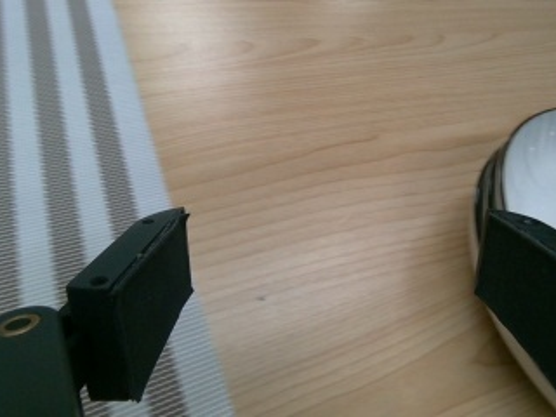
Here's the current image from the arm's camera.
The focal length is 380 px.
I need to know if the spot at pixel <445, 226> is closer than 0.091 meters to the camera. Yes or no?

no

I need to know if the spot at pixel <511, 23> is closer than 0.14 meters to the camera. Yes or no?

no

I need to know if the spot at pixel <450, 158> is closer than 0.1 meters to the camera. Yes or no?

no

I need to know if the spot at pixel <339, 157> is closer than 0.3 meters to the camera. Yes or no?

yes

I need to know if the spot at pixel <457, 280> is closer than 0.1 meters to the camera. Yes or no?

no

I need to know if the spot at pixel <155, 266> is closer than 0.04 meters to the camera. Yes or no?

no

